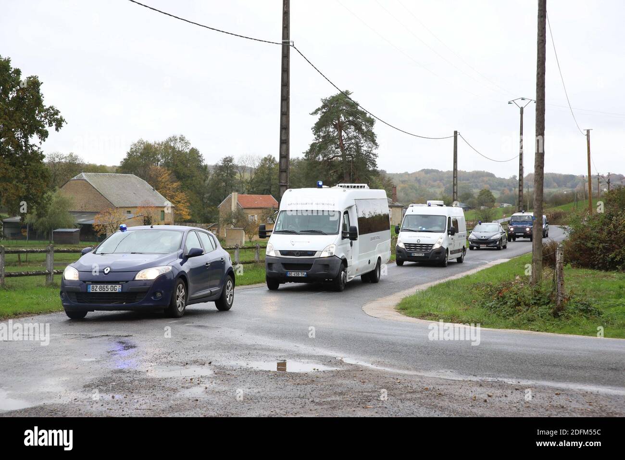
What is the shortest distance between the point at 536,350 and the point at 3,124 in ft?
118

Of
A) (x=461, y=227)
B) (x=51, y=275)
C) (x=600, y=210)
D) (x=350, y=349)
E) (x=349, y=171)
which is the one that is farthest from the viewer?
(x=349, y=171)

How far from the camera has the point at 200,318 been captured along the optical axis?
507 inches

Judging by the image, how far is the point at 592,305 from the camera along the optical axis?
1380 cm

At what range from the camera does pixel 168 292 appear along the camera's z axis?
12.2 metres

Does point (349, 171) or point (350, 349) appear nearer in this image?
point (350, 349)

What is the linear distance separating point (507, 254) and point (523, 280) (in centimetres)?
2144

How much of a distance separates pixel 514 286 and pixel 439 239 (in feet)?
45.9

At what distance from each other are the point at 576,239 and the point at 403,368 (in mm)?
20549

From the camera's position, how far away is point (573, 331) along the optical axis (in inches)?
485

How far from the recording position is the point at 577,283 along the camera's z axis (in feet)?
64.8

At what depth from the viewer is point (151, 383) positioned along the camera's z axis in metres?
7.00

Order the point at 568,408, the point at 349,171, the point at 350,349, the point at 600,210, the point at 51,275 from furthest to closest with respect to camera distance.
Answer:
the point at 349,171, the point at 600,210, the point at 51,275, the point at 350,349, the point at 568,408

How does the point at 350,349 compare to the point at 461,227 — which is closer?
the point at 350,349

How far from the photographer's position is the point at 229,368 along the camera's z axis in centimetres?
788

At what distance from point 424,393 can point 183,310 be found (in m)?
6.98

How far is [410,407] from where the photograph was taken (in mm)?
6133

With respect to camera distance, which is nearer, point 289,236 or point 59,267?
point 289,236

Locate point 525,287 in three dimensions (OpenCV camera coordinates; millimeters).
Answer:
(4564, 1233, 15328)

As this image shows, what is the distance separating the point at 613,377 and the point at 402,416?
3075mm

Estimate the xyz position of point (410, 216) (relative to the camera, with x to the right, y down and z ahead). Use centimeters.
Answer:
(430, -58, 3138)

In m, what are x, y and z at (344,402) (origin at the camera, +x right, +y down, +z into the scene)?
(0.29, 1.52, 6.31)

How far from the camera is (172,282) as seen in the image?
12219 millimetres
